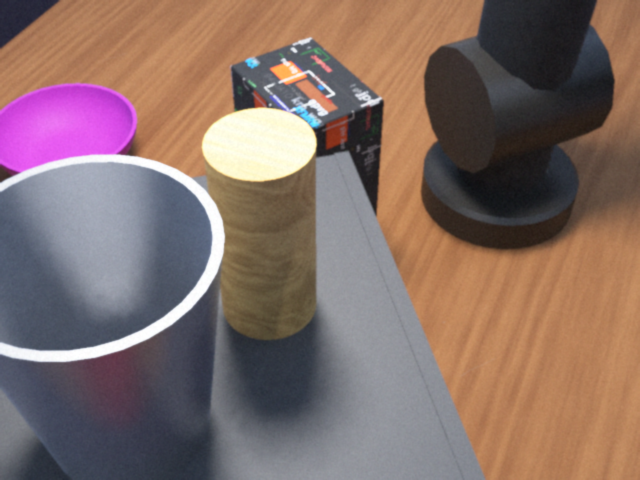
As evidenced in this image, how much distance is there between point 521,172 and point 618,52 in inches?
12.05

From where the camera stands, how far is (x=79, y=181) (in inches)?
11.25

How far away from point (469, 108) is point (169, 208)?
15.39 inches

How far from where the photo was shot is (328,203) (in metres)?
0.404

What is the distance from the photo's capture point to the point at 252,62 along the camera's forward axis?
59.9 cm

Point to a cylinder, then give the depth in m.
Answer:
[265, 219], 0.301 m

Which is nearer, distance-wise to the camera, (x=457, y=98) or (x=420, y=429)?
(x=420, y=429)

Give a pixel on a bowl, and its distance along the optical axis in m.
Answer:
[64,126], 0.804 m

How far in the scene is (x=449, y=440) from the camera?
0.316 metres

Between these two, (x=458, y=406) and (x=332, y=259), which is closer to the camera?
(x=332, y=259)

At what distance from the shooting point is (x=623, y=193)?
2.463ft

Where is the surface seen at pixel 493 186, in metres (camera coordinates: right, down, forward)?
(0.137, -0.042, 0.689)

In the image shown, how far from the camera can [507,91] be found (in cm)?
60.9

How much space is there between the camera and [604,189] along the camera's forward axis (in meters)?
0.754

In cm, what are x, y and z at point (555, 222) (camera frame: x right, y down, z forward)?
(18.7, -1.4, 69.4)

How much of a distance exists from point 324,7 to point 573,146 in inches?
13.00

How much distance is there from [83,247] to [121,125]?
0.511 metres

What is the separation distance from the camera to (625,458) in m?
0.571

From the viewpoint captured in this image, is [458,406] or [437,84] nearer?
[458,406]
